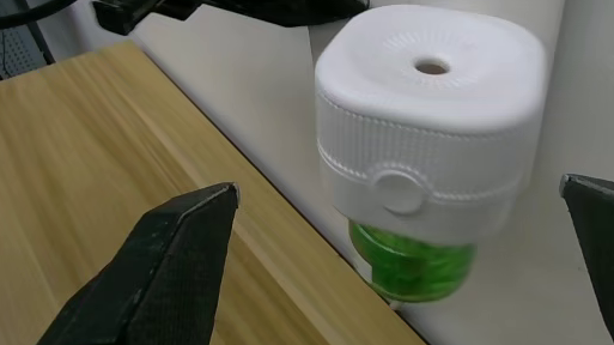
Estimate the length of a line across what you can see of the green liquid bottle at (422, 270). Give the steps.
Real size ≈ 3.6 cm
Endpoints: (362, 259), (465, 278)
Apparent size = sqrt((465 - 362)^2 + (278 - 259)^2) = 105 px
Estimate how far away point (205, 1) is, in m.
0.162
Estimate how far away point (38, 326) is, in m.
0.343
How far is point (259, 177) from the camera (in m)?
0.459
